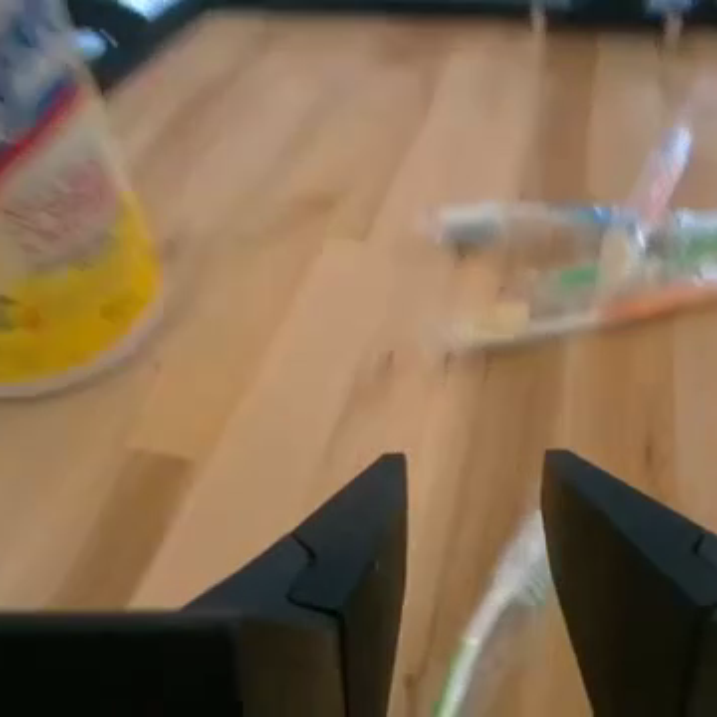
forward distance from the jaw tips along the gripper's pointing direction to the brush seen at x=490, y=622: 2.6 inches
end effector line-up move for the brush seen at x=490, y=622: right by 0.4 inches, then down by 3.6 inches
